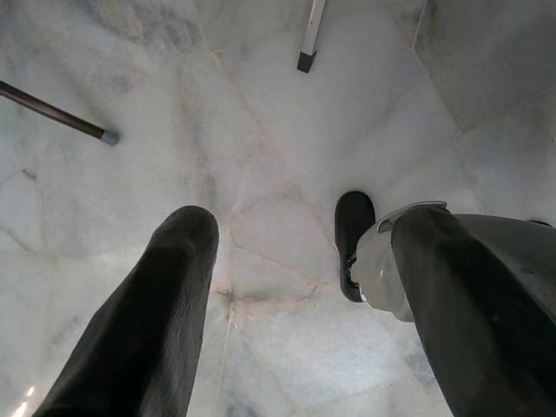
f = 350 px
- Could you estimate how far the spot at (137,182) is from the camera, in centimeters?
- 64.3 centimeters
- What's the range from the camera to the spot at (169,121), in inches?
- 24.6 inches
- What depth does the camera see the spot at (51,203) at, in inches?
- 26.4 inches
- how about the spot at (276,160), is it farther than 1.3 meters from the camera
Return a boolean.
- false
